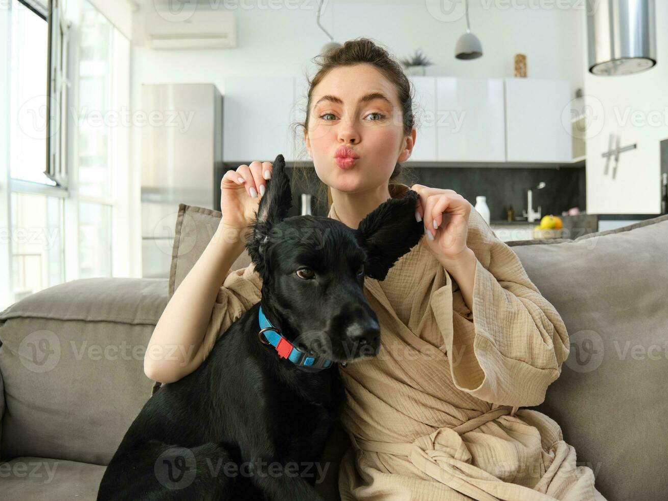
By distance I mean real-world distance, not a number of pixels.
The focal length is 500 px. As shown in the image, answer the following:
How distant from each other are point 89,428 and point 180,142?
409 centimetres

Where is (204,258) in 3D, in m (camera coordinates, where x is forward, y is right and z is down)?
(1.07, -0.28, 0.02)

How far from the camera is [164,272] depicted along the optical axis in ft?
16.4

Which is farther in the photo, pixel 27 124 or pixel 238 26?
pixel 238 26

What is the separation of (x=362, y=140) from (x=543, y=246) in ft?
2.01

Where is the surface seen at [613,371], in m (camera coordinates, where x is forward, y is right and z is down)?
(1.11, 0.63, 0.28)

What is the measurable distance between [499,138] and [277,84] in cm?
238

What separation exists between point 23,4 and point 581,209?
549cm

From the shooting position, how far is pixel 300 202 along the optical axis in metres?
5.20

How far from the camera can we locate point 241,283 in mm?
1157

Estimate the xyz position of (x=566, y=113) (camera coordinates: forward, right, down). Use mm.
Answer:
(5181, 2454, -1442)

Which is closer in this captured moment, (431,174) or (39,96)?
(39,96)

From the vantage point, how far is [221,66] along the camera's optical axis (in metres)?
5.51

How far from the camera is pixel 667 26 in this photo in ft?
11.3

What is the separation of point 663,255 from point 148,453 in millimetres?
1270

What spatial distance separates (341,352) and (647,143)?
3964mm

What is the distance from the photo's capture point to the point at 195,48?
216 inches

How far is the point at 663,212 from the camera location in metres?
3.48

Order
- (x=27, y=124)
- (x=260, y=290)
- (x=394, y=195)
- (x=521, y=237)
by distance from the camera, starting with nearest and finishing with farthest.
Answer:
(x=260, y=290) < (x=394, y=195) < (x=27, y=124) < (x=521, y=237)

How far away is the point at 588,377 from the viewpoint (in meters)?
1.11

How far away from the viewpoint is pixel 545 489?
89 cm

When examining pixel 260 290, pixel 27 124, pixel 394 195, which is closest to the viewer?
pixel 260 290

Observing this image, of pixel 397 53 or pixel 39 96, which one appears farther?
pixel 397 53
